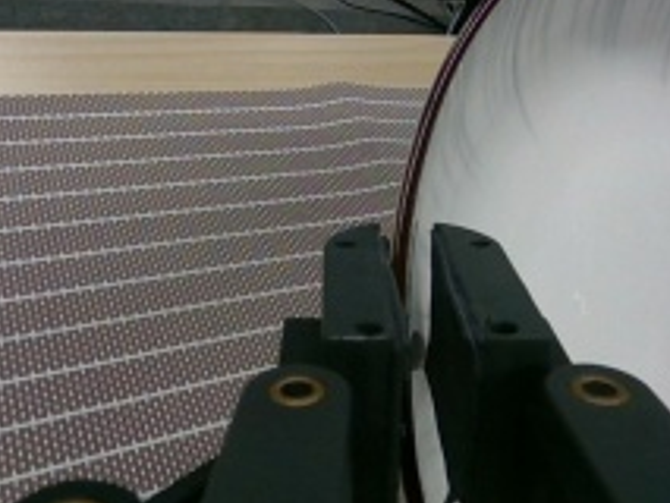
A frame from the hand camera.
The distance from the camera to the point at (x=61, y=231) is 21.4 cm.
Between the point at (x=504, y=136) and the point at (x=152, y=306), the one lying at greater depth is the point at (x=152, y=306).
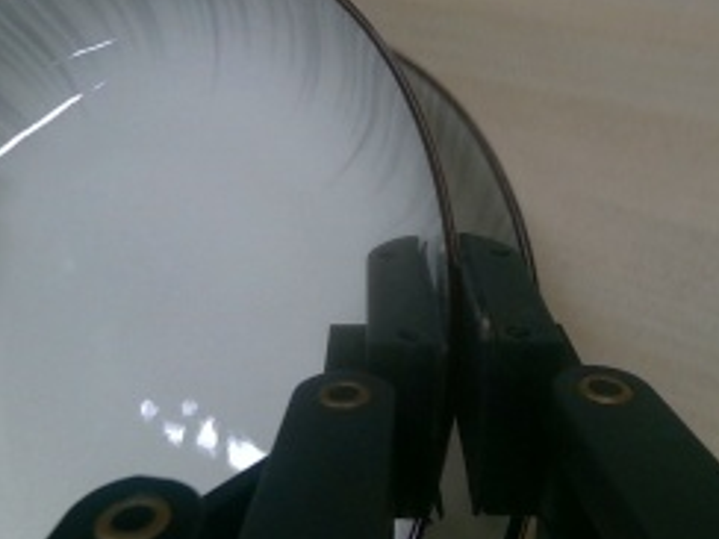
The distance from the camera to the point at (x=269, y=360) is 16.5 cm.
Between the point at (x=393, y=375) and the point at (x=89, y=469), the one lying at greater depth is the point at (x=89, y=469).
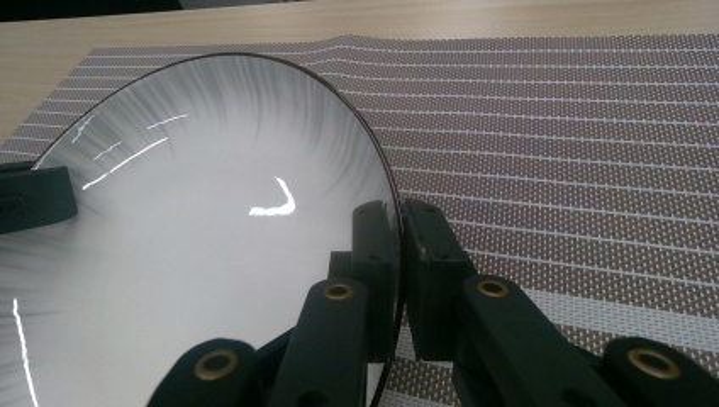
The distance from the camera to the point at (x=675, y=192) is 15.0 cm.
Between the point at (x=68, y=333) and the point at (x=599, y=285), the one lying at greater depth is the point at (x=68, y=333).
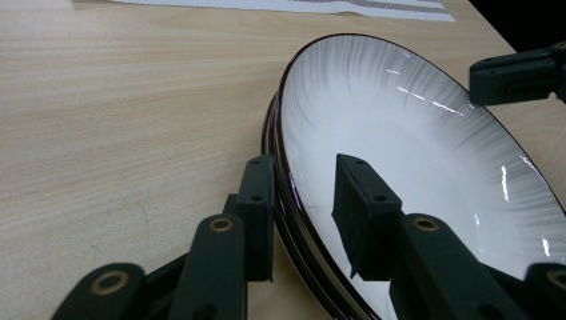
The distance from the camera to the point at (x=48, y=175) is 11.6 cm.
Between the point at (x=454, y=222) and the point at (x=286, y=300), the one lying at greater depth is the point at (x=454, y=222).
